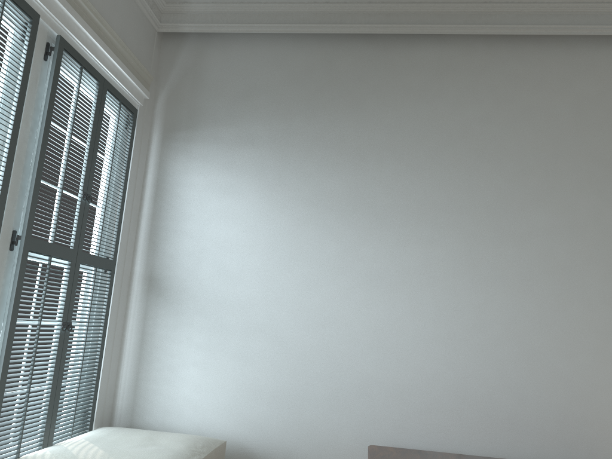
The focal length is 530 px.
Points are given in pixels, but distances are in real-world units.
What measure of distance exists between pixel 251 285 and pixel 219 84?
138 centimetres

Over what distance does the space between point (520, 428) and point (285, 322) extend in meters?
1.45

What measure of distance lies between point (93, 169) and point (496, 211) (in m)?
2.33

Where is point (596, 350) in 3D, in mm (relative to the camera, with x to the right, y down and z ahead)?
(1640, 683, 2989)

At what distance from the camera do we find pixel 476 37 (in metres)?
3.43

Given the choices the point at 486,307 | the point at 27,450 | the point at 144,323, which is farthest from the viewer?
the point at 144,323

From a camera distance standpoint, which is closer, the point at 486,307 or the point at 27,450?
the point at 27,450

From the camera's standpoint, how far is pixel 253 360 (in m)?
3.20

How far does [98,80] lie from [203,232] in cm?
108

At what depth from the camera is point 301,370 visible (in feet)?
10.3

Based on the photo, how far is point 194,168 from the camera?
3475 mm

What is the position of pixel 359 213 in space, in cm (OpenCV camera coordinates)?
(33, -10, 329)

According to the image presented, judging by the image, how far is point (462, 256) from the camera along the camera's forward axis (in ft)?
10.4

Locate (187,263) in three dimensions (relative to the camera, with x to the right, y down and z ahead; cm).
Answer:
(-75, 22, 336)

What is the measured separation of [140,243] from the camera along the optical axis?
11.2 ft

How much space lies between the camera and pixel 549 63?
334 centimetres

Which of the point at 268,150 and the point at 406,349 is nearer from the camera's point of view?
the point at 406,349

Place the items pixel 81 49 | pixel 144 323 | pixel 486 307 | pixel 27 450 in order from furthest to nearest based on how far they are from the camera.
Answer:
pixel 144 323, pixel 486 307, pixel 81 49, pixel 27 450

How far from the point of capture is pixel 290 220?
3.33 metres

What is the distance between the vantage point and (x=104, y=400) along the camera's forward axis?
315cm

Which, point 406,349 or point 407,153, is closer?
point 406,349

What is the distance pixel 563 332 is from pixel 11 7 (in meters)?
3.19

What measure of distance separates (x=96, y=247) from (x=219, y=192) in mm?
821
